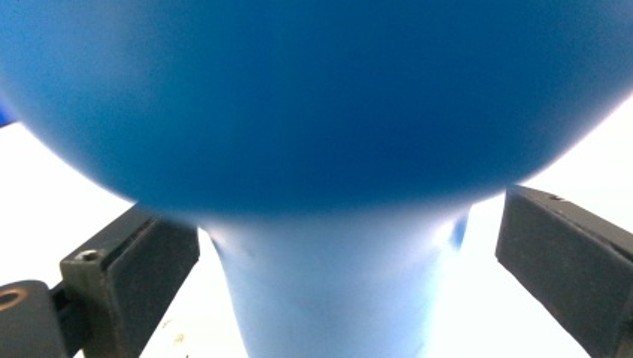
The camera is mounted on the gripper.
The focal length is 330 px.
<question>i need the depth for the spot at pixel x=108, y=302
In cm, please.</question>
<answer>6.0 centimetres</answer>
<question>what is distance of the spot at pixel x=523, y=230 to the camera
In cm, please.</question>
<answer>8.4 centimetres</answer>
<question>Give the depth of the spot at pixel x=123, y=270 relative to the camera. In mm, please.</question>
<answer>63 millimetres</answer>
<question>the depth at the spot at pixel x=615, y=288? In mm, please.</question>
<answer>62 millimetres</answer>
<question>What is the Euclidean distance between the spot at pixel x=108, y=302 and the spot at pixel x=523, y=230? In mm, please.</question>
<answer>97 millimetres</answer>
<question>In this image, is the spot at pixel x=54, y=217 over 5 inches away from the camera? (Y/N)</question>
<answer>Y</answer>
